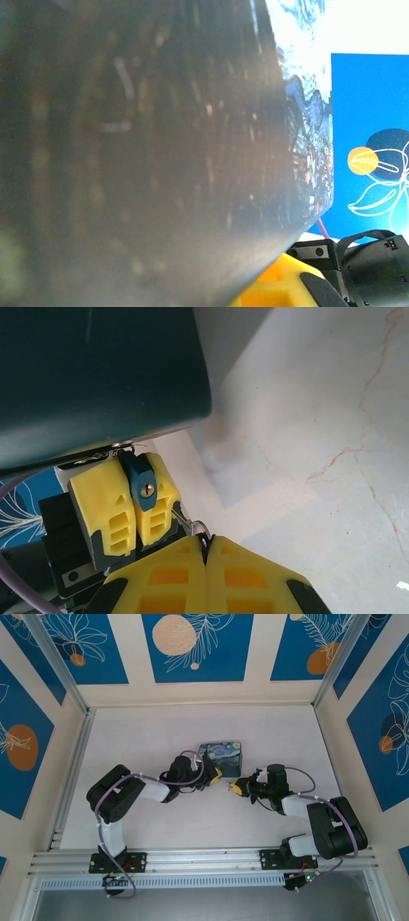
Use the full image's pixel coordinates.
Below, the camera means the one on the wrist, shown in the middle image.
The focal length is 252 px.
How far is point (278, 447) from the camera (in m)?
0.148
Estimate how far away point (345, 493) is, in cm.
11.5
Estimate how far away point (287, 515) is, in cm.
17.6
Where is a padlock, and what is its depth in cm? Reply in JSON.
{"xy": [139, 477], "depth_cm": 12.3}
